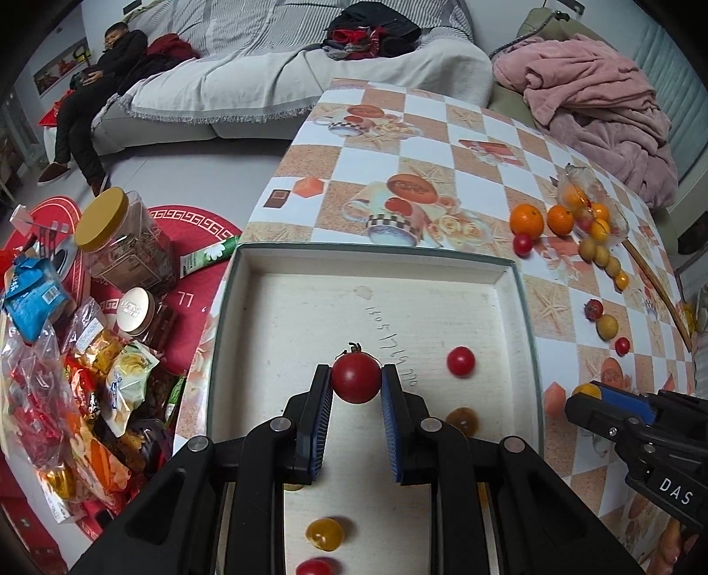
Prompt: Sweeping a vertical line from the image's left edge toward its right, would it reach the tomato at (355,378) before the yellow fruit at (588,248)?
Response: yes

Prompt: Pushing the tomato at (355,378) away from the yellow fruit at (588,248): left or right, camera view?
Response: left

Prompt: If the picture were flipped upside down, would the yellow fruit at (588,248) be above the tomato at (355,378)?
Response: no

Prompt: Applying a synthetic depth-of-field filter focused right near the lens, which would lose more detail, the yellow fruit at (588,248) or the tomato at (355,378)?
Response: the yellow fruit

